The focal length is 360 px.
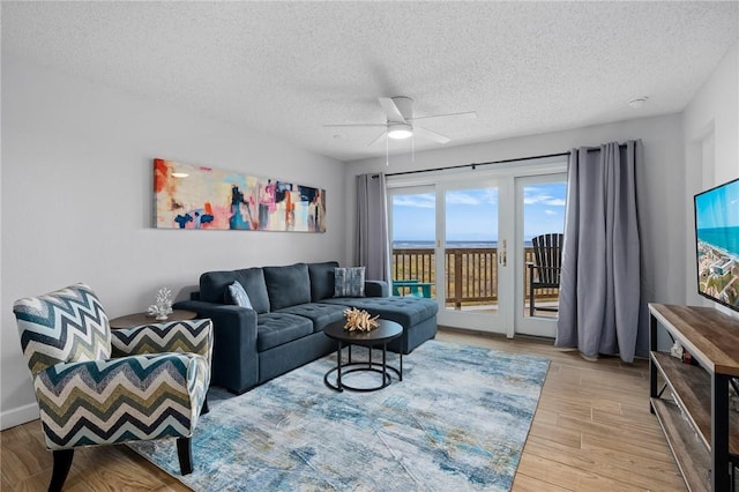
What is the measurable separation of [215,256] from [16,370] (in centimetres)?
164

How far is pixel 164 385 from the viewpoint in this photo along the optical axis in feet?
5.58

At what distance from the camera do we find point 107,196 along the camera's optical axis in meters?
2.81

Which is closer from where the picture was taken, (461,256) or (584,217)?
(584,217)

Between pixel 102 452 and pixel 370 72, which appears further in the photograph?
pixel 370 72

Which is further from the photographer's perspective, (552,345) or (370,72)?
(552,345)

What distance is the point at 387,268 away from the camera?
5.08 metres

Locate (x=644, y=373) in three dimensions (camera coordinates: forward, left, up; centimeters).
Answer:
(321, -248, -115)

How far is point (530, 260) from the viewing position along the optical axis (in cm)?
438

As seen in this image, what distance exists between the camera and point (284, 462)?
190cm

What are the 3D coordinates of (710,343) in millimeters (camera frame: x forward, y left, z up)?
(1597, -1526, -436)

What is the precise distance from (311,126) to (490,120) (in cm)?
187

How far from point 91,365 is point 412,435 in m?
1.74

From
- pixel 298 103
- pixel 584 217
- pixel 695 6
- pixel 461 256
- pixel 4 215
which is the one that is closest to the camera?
pixel 695 6

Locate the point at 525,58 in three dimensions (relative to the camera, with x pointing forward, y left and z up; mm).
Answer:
(2389, -1047, 1256)

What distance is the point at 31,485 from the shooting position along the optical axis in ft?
5.75

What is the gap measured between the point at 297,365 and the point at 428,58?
270 cm

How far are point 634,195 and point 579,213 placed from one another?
1.64ft

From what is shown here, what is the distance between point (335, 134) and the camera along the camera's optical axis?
4109 millimetres

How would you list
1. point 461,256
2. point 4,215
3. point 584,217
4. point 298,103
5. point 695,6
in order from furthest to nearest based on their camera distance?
point 461,256
point 584,217
point 298,103
point 4,215
point 695,6

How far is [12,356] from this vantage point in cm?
235

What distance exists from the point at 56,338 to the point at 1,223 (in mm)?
1226

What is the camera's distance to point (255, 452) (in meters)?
2.00
